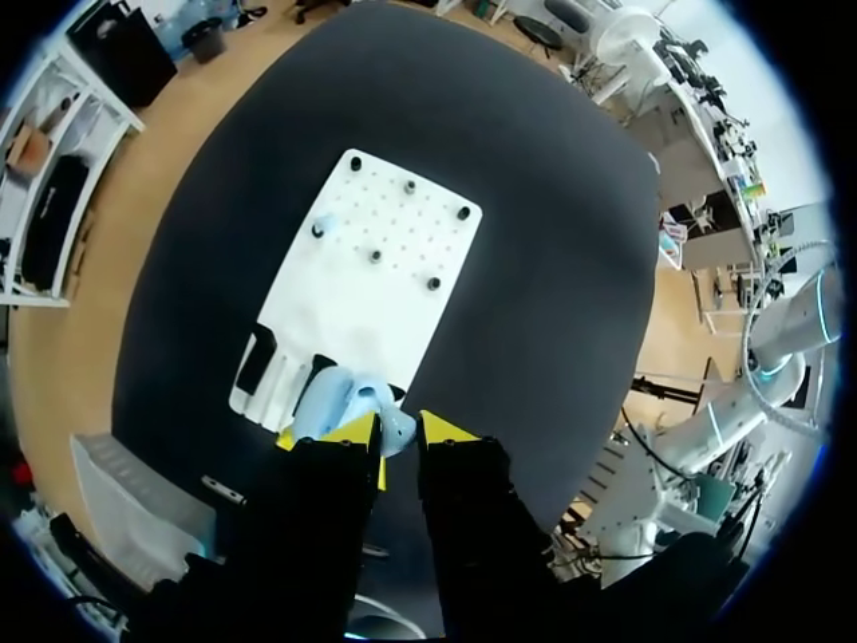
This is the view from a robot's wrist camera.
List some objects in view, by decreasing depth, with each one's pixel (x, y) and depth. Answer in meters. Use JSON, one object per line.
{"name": "white pegboard", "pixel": [366, 281], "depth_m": 0.263}
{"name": "light blue plastic object", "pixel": [324, 224], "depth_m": 0.257}
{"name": "light blue plastic object", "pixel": [336, 397], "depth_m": 0.130}

